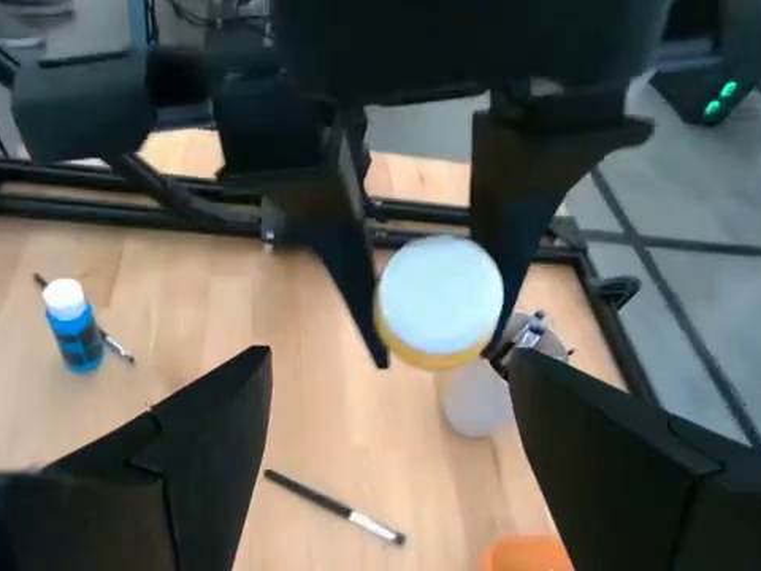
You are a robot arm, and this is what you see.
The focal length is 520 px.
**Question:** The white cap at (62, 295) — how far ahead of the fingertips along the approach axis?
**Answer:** I'd say 10.7 in.

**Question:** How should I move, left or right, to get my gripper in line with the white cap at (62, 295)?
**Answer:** From what I can see, left.

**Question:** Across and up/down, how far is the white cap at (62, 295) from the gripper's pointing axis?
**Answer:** Move the gripper 9.1 in left and 3.7 in down.

